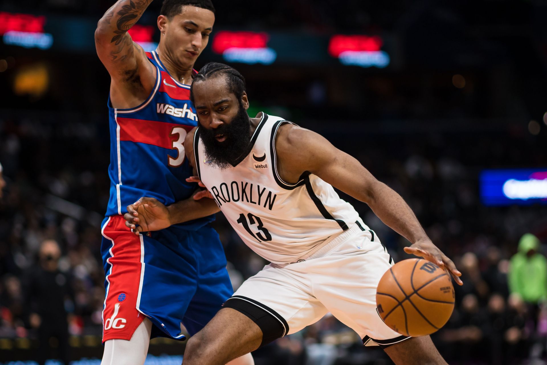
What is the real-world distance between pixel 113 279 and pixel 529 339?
966 cm

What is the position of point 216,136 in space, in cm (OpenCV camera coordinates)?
(-36, -29, 395)

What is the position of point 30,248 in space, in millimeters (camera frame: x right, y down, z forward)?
(-4555, 1230, 11758)

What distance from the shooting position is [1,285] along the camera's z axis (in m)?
10.3

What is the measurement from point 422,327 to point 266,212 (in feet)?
3.95

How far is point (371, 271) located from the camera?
4070 mm

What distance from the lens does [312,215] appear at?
416 centimetres

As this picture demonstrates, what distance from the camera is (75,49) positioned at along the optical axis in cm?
1770

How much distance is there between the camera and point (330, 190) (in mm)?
4328

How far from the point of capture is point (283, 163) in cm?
397

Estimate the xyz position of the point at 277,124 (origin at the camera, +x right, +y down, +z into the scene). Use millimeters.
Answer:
(23, -378, 4074)

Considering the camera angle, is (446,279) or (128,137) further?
(128,137)

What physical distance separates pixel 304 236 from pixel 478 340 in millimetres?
8225

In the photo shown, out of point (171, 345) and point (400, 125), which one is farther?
point (400, 125)

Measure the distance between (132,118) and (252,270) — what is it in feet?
29.6

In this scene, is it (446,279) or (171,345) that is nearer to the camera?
(446,279)

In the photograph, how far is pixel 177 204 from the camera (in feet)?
13.8

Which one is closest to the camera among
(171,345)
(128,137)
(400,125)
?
(128,137)

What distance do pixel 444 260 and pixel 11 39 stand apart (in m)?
15.6

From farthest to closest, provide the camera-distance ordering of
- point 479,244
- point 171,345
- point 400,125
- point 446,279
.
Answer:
point 400,125 > point 479,244 > point 171,345 > point 446,279

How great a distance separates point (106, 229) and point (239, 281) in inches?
317

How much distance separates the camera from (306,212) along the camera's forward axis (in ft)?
13.6

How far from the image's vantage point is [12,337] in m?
8.63
